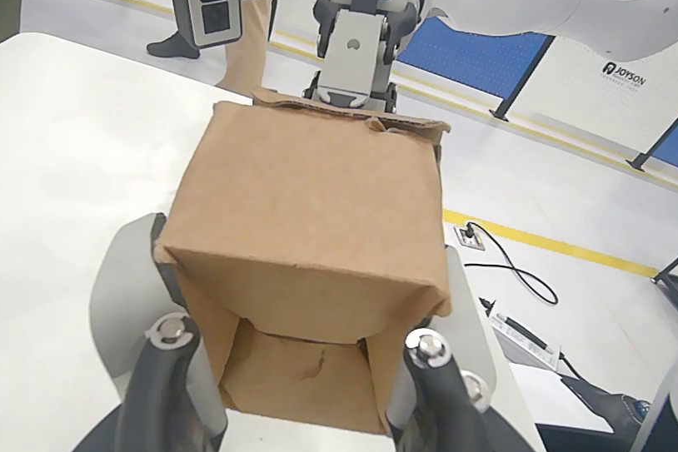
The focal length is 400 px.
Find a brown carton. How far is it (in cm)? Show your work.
Location: (301, 238)
Edges: (162, 234), (447, 286)
Size in pixels = sqrt((447 - 162)^2 + (286 - 234)^2) = 290 px
Real size: about 7.4 cm
Depth = focal length * real size / size in pixels = 400 * 7.4 / 290 = 10.2 cm
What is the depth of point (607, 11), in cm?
32.1
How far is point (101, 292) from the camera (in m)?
0.099
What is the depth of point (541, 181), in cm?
249.2
